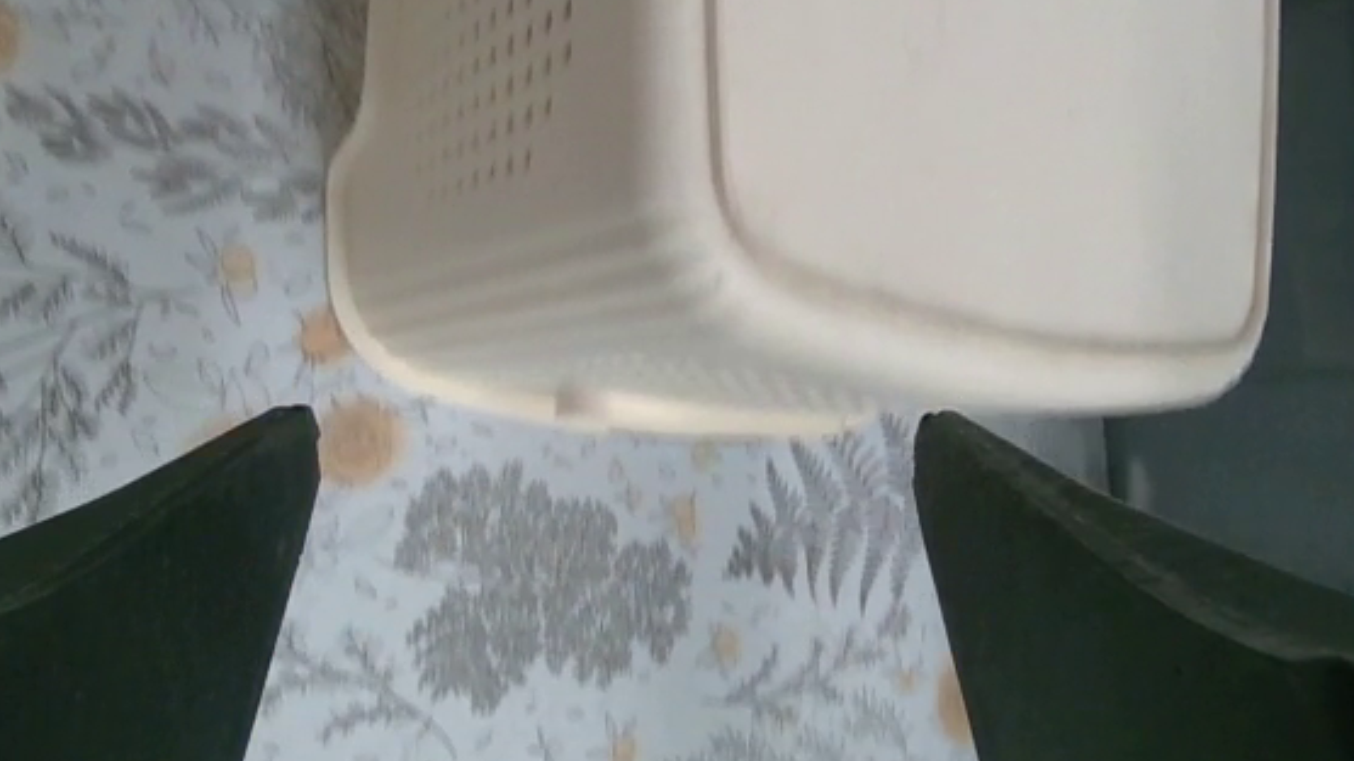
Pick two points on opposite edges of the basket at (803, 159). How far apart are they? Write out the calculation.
Physical size ~ 29.4 cm
Edges: (365, 66), (1274, 66)
Size in the image = 1274 - 365 = 909 px
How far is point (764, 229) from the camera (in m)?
0.220
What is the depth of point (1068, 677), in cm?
9.7
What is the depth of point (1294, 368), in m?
0.486
